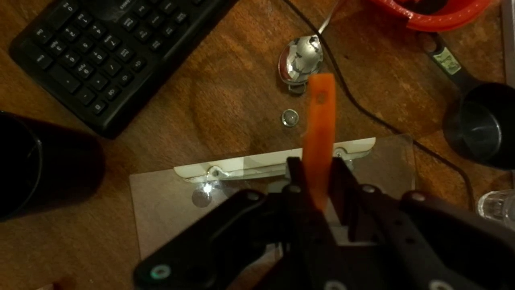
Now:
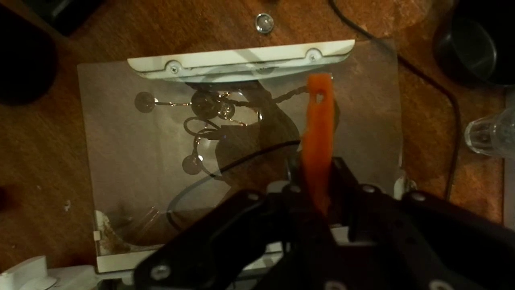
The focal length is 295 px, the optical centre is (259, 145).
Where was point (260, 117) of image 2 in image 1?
hidden
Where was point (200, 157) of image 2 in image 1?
hidden
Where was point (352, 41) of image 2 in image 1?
[373, 138]
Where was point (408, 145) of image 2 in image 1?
hidden
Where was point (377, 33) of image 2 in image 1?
[392, 119]
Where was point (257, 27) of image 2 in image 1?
[284, 122]
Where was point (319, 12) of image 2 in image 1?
[338, 103]
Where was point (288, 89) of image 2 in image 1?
hidden
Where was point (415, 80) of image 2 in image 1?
[429, 160]
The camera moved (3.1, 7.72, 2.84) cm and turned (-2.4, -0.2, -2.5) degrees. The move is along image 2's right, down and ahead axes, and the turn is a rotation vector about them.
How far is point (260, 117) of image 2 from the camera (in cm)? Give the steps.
Match in image 1: hidden, so can't triangulate
Estimated depth ≈ 28.9 cm
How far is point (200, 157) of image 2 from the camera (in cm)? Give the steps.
Match in image 1: hidden, so can't triangulate
Estimated depth ≈ 28.4 cm
